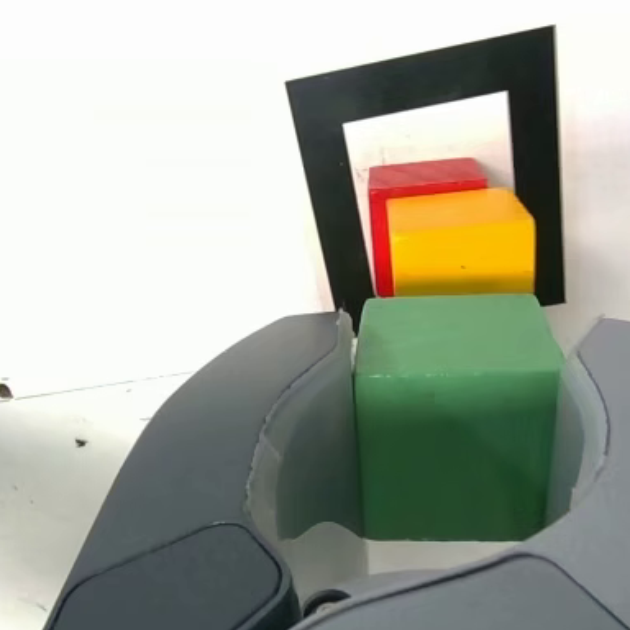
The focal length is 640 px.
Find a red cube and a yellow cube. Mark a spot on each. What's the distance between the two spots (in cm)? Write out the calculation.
Red cube: at (391, 181), depth ≈ 22.3 cm
Yellow cube: at (460, 241), depth ≈ 17.2 cm
Offset in the image plane ≈ 3.6 cm
Depth offset = 22.3 - 17.2 = 5.1 cm
Distance = √(offset in the image plane² + depth offset²) = √(3.6² + 5.1²) = 6.2 cm
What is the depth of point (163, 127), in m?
0.243
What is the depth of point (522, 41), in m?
0.225
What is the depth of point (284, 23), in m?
0.225
